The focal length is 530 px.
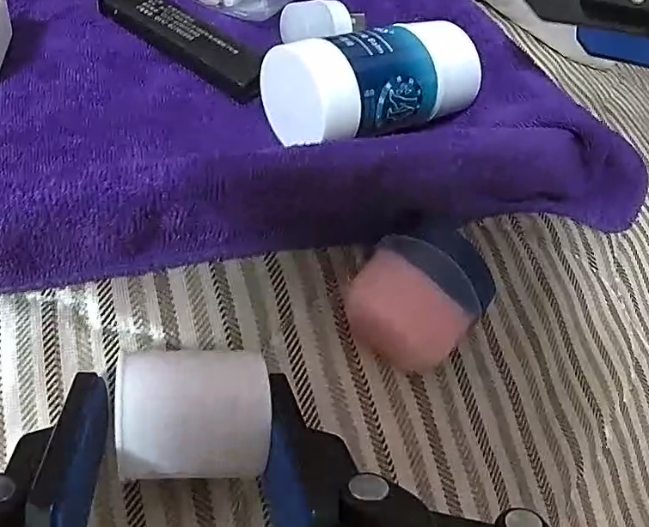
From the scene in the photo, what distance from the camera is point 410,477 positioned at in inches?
5.05

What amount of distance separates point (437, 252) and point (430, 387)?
3.7 cm

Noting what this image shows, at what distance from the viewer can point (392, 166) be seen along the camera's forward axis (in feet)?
0.440

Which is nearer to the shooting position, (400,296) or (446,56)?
(400,296)

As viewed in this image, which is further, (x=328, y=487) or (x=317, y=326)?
(x=317, y=326)

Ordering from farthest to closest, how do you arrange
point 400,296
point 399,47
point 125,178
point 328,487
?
1. point 399,47
2. point 400,296
3. point 125,178
4. point 328,487

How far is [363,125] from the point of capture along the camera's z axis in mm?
156

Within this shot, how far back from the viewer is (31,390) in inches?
4.43

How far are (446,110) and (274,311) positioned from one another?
9.6cm

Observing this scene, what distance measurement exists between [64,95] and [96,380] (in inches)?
4.28

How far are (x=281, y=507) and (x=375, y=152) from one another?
8.6cm

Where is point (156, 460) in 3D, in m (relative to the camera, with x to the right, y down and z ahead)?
(-0.032, 0.040, 0.096)

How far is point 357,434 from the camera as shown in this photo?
131 mm

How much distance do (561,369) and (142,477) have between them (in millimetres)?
132

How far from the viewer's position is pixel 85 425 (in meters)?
0.089

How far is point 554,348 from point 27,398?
158mm

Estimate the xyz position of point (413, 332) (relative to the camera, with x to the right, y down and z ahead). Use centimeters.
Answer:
(2.3, 1.7, 13.4)

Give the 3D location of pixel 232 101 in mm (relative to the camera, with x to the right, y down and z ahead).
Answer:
(-30, -56, 175)

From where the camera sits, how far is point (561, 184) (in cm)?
17.3

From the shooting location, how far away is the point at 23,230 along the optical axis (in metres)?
0.103

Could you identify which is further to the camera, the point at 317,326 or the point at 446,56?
the point at 446,56

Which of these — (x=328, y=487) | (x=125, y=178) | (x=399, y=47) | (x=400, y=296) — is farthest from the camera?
(x=399, y=47)

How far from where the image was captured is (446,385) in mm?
145
